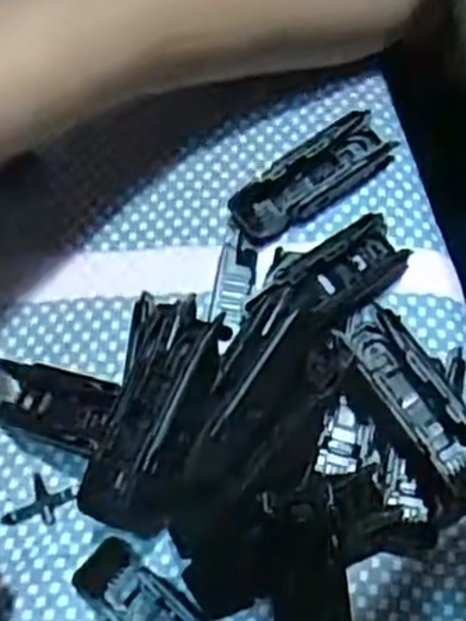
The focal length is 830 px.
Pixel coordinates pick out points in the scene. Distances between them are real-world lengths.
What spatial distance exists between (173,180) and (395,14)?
0.352 feet

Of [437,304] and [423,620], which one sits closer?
[423,620]

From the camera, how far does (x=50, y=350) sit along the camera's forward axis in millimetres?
304

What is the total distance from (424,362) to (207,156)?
0.402 ft

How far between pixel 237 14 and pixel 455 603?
21.4 cm

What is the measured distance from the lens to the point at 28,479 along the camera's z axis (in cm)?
28.8

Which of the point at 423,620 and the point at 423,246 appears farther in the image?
the point at 423,246

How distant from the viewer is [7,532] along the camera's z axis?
28.3cm

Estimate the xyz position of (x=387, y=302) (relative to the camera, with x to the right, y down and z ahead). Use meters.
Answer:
(0.057, -0.003, 0.298)

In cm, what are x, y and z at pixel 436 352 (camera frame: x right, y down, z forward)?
(7.2, 1.4, 28.8)

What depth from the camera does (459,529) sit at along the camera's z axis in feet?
0.871

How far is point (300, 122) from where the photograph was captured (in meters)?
0.327

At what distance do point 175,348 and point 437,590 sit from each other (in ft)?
0.369

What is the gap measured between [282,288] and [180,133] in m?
0.094

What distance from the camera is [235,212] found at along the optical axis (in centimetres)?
30.6

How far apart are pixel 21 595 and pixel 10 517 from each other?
0.025 meters

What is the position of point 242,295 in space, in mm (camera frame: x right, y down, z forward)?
(4, -6, 282)

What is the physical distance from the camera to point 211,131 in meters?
0.328

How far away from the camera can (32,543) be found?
0.920ft

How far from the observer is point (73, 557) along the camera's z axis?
0.276 metres
